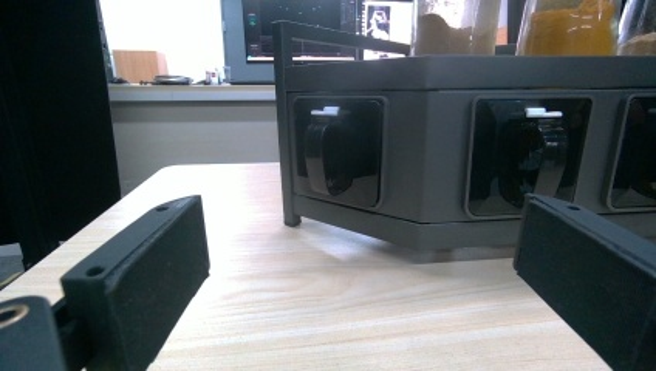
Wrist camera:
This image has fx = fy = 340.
how far away is pixel (480,90) from the camera in this shot
(Unit: millimeters) A rough figure will do. Leave out the unit. -> 240
Give me the depth of pixel (197,113). (Unit: millimeters) A rough figure will do. Leave out the unit. -> 1538
For this image, determine the depth of pixel (401,37). (Unit: millimeters) A rough figure will do. Leave out the unit. -> 1867
How much distance separates the camera from pixel (613,19) (millimeters)? A rough figure will do. Leave out the unit. -> 266
How far is pixel (342,226) from where the picture was taken (millimeters)? A rough figure will do. Leave out the unit. -> 311
